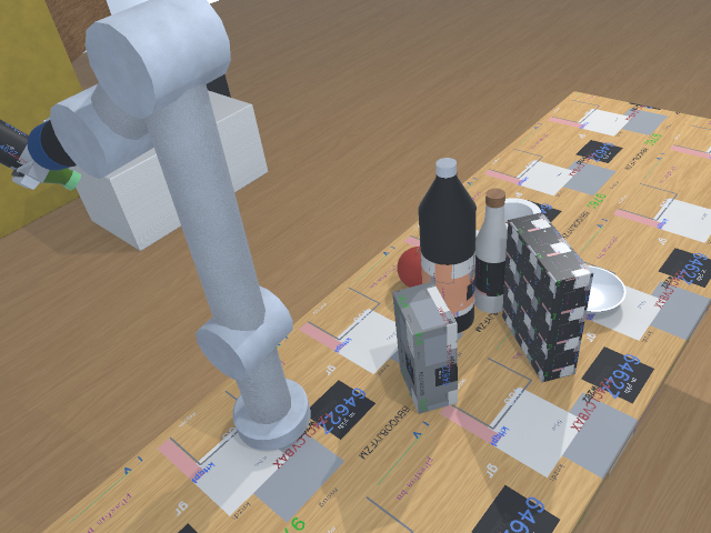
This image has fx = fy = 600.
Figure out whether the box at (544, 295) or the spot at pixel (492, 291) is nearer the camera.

The box at (544, 295)

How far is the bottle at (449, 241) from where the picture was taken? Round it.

36 inches

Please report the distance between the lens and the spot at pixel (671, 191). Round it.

50 inches

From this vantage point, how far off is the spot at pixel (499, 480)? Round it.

32 inches

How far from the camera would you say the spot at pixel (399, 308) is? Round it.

34 inches

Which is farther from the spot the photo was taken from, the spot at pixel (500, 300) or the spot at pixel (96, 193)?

The spot at pixel (96, 193)

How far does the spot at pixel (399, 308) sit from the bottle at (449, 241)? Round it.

5 inches

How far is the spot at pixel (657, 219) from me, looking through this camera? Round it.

48 inches

